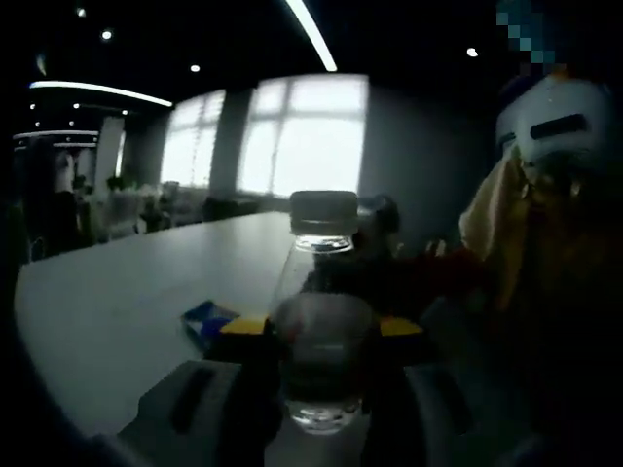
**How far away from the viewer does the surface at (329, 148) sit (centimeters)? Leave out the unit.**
236.4

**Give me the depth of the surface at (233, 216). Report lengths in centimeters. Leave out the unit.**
240.6

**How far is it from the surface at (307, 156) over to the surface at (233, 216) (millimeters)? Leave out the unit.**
1186

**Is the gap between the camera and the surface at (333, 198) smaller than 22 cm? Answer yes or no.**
Yes

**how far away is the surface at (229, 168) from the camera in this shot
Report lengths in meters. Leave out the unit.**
2.802

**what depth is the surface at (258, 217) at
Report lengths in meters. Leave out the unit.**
1.817

